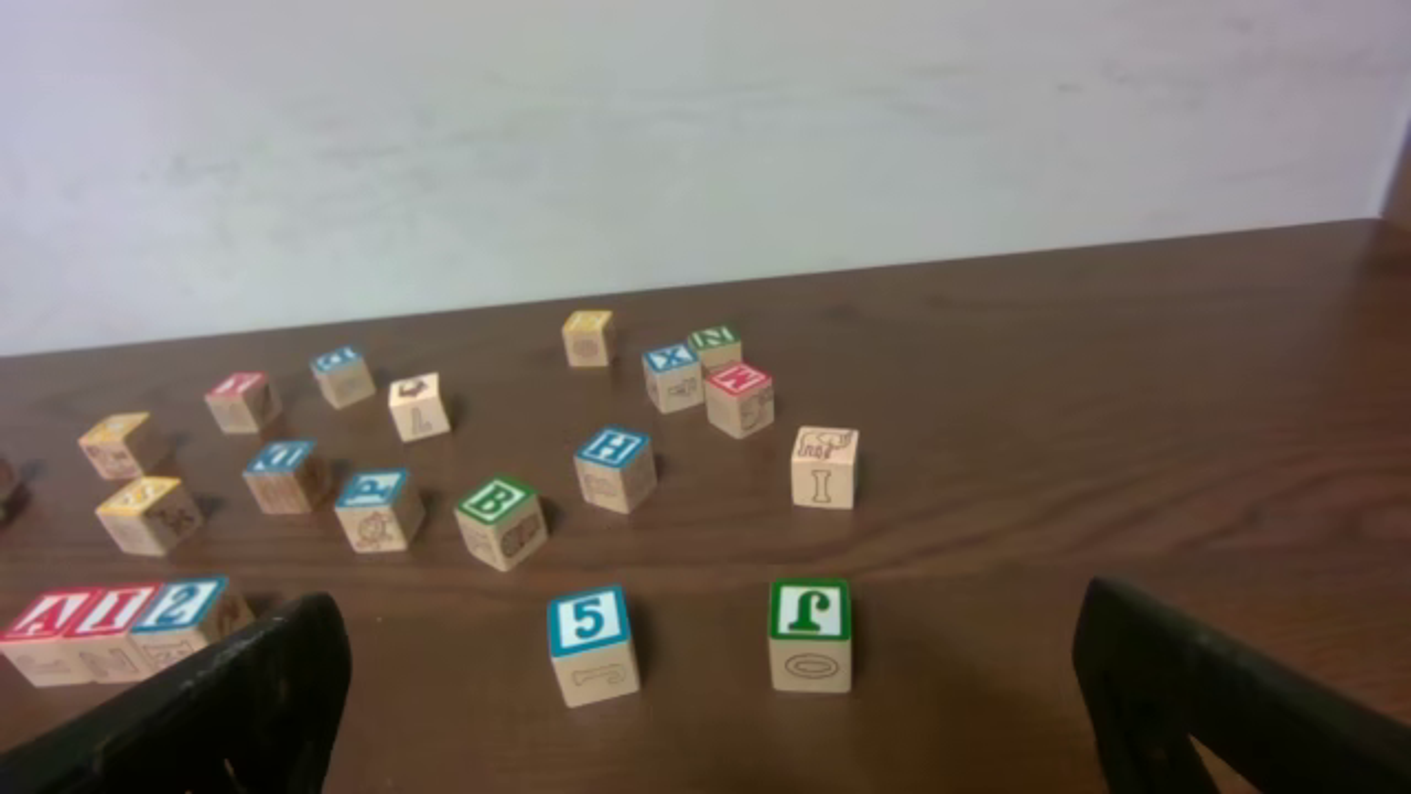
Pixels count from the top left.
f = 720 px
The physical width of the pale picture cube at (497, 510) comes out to 3.9 centimetres.
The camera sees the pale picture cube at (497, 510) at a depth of 33.8 centimetres.
